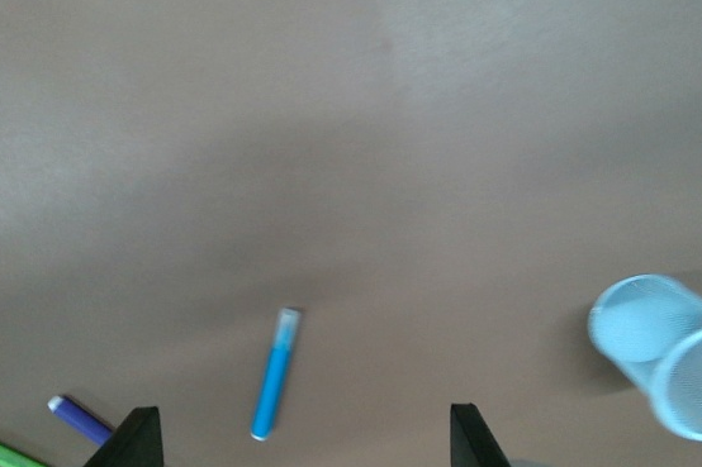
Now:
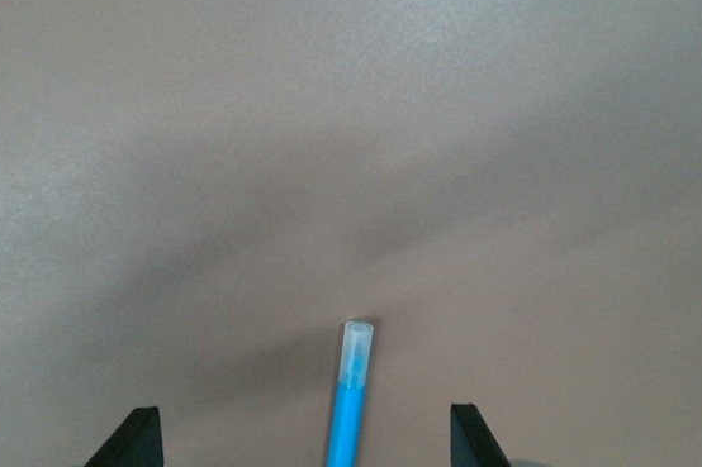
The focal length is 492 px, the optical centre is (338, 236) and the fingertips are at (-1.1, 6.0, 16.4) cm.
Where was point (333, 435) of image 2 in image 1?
[265, 378]
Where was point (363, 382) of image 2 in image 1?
[289, 347]
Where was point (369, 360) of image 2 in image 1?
[296, 332]
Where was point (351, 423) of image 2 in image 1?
[277, 372]
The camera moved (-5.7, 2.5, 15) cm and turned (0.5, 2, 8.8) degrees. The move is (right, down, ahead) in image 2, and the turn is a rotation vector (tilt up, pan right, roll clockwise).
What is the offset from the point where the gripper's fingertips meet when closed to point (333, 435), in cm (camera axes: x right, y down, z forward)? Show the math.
Match in image 1: (265, 378)
Lens distortion: small
Without the rotation = (265, 378) rotated by (-0.5, -2, -8.8) degrees = (270, 394)
Disparity in x = 270 - 333 = -63 px
Pixels from centre = 270 - 338 = -68 px
Depth = (focal length * move right - pixels from centre * move ahead) / disparity = (492 * (-5.7) - (-68) * 15) / (-63) = (-2804.4 - (-1020)) / (-63) = -1784.4 / (-63) = 28.3 cm
Right of the camera ~ -0.3 cm
Down from the camera ~ 11.6 cm
From the fingertips = (right, down, depth) - fingertips = (-0.3, 11.6, 28.3) - (-1.1, 6.0, 16.4) = (0.8, 5.6, 11.9) cm
Would the fingertips close on that exact spot? no
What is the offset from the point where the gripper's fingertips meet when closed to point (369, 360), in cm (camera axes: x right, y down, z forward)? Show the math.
Match in image 1: (296, 332)
Lens distortion: small
Without the rotation = (296, 332) rotated by (-0.5, -2, -8.8) degrees = (294, 343)
Disparity in x = 294 - 369 = -75 px
Pixels from centre = 294 - 338 = -44 px
Depth = (focal length * move right - pixels from centre * move ahead) / disparity = (492 * (-5.7) - (-44) * 15) / (-75) = (-2804.4 - (-660)) / (-75) = -2144.4 / (-75) = 28.6 cm
Right of the camera = (x - centre x) * depth / focal length = (369 - 338) * 28.6 / 492 = 1.8 cm
Down from the camera = (y - centre y) * depth / focal length = (360 - 236) * 28.6 / 492 = 7.2 cm
From the fingertips = (right, down, depth) - fingertips = (1.8, 7.2, 28.6) - (-1.1, 6.0, 16.4) = (2.9, 1.2, 12.2) cm
Would the fingertips close on that exact spot? no
